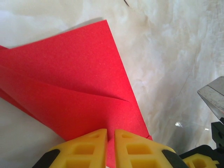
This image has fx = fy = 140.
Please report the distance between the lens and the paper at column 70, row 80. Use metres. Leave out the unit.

0.079

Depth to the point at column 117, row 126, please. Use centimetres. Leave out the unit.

10.2

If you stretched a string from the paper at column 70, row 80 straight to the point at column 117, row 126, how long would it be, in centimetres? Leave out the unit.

4.9

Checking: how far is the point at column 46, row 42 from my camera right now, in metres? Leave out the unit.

0.072

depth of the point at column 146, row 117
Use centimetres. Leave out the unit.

12.5

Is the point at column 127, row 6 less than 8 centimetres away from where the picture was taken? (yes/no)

No.

